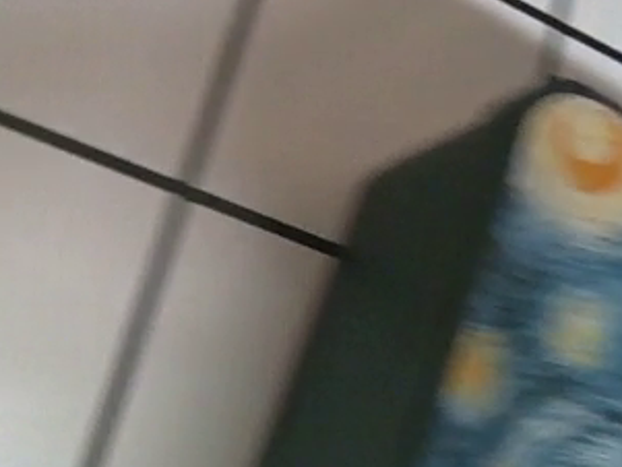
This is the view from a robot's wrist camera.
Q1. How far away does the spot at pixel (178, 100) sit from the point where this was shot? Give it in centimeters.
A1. That's 21.7 cm.

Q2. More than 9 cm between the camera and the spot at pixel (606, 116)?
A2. yes

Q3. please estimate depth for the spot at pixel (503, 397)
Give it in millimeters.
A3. Somewhere near 153 mm.

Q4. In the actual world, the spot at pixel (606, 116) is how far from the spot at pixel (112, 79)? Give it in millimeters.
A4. Estimated: 120 mm.

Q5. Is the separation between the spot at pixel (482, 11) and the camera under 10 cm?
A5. no

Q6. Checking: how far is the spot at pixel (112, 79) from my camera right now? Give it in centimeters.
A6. Looks like 21.0 cm.

